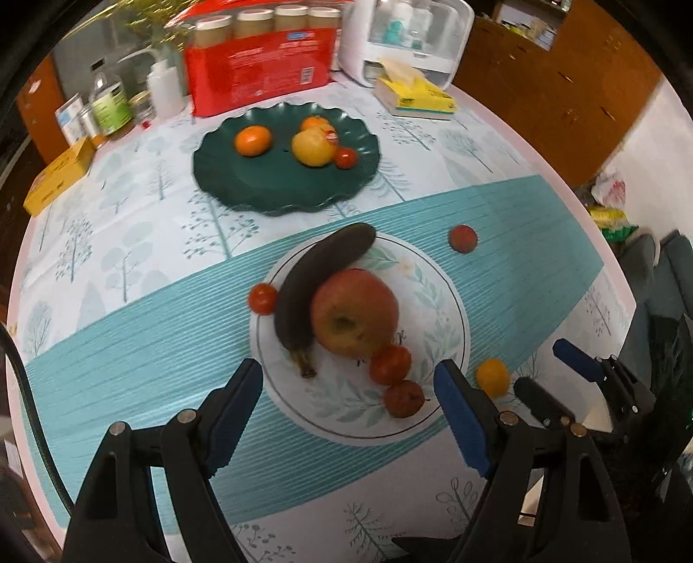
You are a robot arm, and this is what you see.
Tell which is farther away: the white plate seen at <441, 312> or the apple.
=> white plate
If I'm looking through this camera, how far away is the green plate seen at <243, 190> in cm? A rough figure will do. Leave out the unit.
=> 28
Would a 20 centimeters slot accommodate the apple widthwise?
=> Yes
